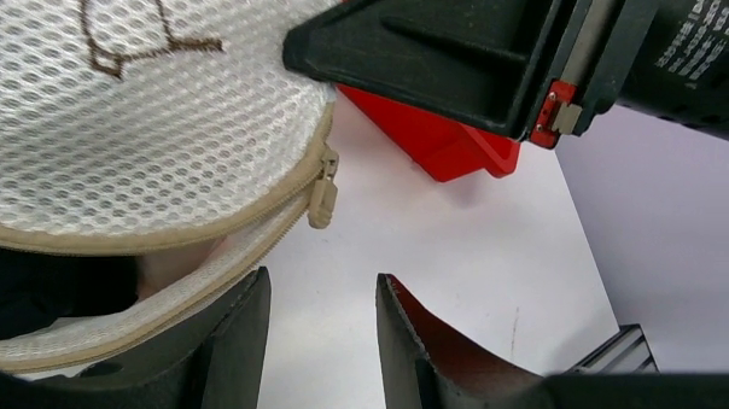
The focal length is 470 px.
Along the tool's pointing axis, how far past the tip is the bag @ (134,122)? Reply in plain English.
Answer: Looking down the gripper's axis, the fingertips are behind the bag @ (134,122) by 2.8 centimetres.
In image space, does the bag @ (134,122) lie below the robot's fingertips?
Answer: No.
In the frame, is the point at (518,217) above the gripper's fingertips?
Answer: Yes.
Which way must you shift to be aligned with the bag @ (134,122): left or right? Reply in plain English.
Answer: To line up with the bag @ (134,122), the gripper must shift left.
